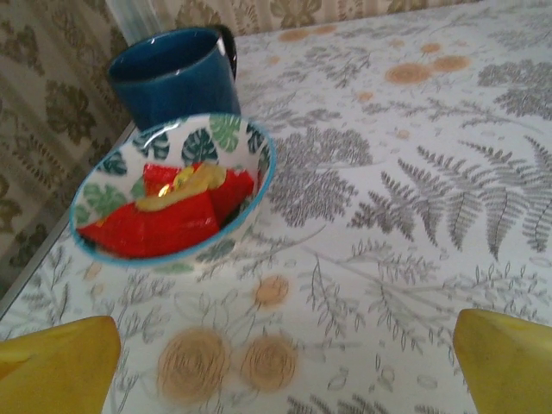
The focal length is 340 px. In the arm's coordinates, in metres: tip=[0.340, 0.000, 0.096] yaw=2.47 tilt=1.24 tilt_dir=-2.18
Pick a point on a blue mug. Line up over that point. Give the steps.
Blue mug: at (177, 73)
Where the gripper would land: (317, 408)
Gap right in the picture ≈ -0.066 m
Gap up in the picture ≈ 0.173 m
Picture right, in the arm's axes = (cos(yaw), sin(yaw)) = (cos(2.47), sin(2.47)) = (-0.783, 0.622)
Picture up, in the arm's axes = (-sin(yaw), cos(yaw)) = (-0.622, -0.783)
Move = gap right × picture right + gap up × picture up = -0.066 × (-0.783, 0.622) + 0.173 × (-0.622, -0.783) = (-0.056, -0.177) m
New position = tip + move = (0.340, 0.000) + (-0.056, -0.177) = (0.284, -0.177) m
Distance to move = √((-0.056)² + (-0.177)²) = 0.186 m
Lined up before moving (within 0.02 m)? 0.186 ≥ 0.02, so no
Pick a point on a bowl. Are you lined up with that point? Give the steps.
Bowl: at (227, 140)
Where the gripper would land: (317, 408)
Gap right in the picture ≈ -0.044 m
Gap up in the picture ≈ 0.153 m
Picture right, in the arm's axes = (cos(yaw), sin(yaw)) = (cos(2.47), sin(2.47)) = (-0.783, 0.622)
Picture up, in the arm's axes = (-sin(yaw), cos(yaw)) = (-0.622, -0.783)
Move = gap right × picture right + gap up × picture up = -0.044 × (-0.783, 0.622) + 0.153 × (-0.622, -0.783) = (-0.061, -0.147) m
New position = tip + move = (0.340, 0.000) + (-0.061, -0.147) = (0.279, -0.147) m
Distance to move = √((-0.061)² + (-0.147)²) = 0.159 m
Lined up (within 0.02 m)? 0.159 ≥ 0.02, so no
